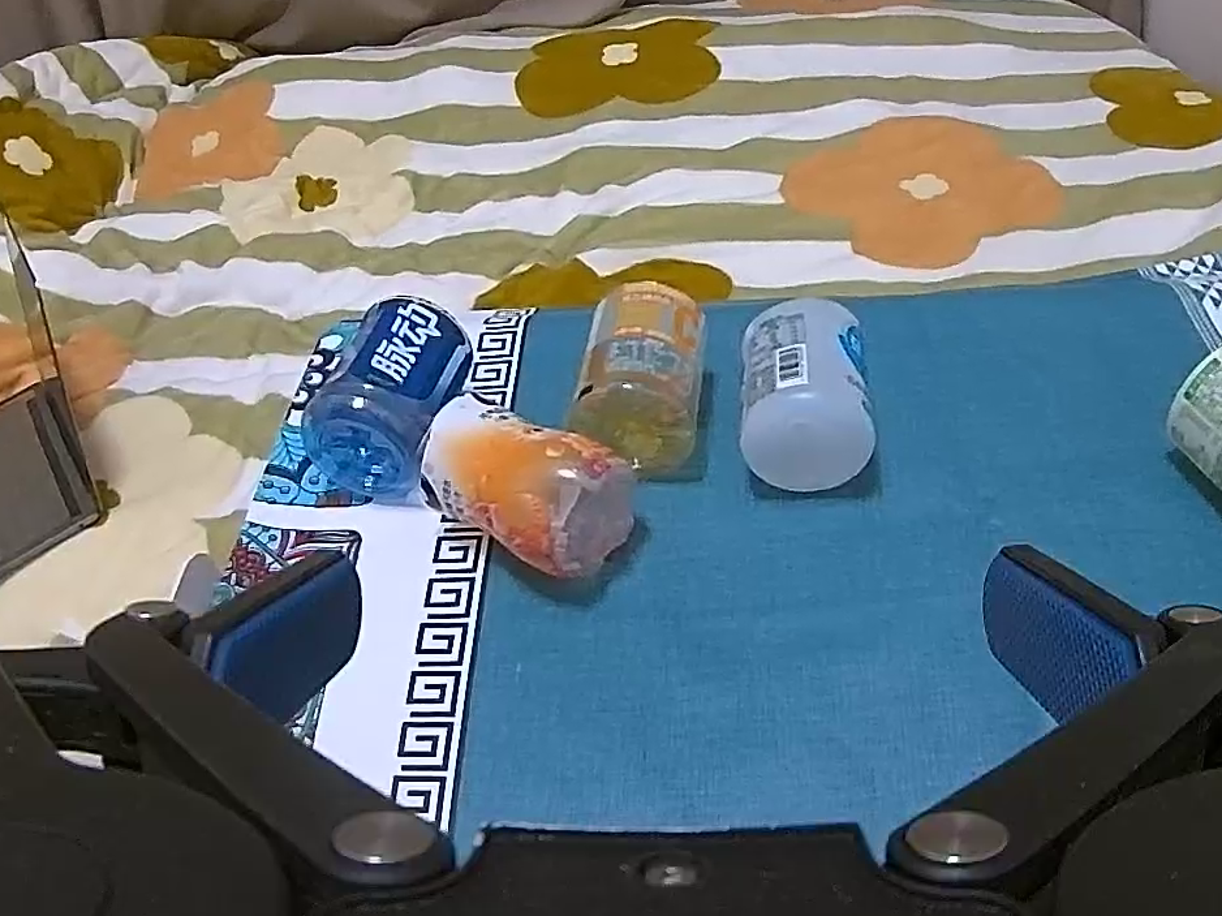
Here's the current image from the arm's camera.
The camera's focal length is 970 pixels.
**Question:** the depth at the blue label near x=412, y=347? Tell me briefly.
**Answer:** 455 mm or so.

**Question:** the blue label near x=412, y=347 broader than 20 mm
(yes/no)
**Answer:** Yes

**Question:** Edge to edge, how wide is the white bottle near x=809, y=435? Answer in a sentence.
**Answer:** I'd say 55 mm.

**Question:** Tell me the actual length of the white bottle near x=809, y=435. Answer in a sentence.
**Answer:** I make the white bottle near x=809, y=435 about 89 mm.

